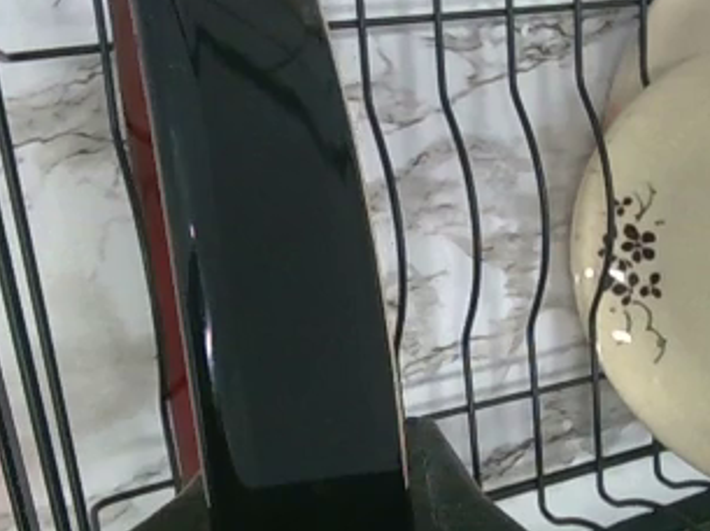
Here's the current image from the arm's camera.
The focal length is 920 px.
Looking at point 252,296 and point 64,411, the camera sits closer to point 252,296.
Seen from the camera, of point 229,476 and point 559,334 the further one is point 559,334.
A straight line from point 229,476 to point 64,411 would be 8.7 inches long.
The depth of point 434,303 is 13.1 inches.
